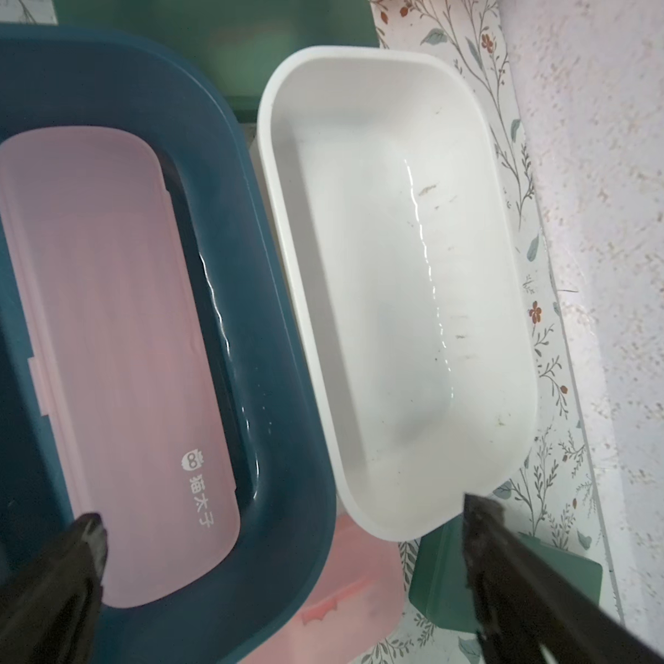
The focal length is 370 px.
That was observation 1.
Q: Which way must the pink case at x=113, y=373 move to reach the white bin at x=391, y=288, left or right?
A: Right.
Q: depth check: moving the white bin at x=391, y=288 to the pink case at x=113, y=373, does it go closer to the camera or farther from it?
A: Closer.
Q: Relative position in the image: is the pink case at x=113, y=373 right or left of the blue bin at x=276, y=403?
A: Left.
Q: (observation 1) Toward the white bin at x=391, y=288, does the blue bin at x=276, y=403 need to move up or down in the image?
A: Up.
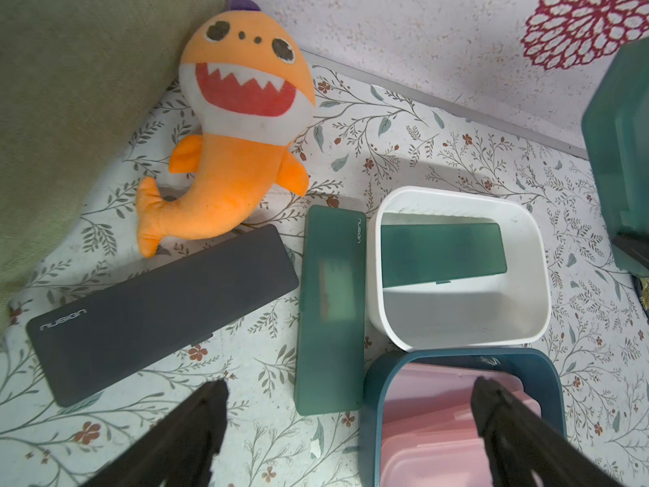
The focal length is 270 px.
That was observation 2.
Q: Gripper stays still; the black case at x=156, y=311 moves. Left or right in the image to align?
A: Right.
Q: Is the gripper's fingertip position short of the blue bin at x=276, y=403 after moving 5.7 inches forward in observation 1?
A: No.
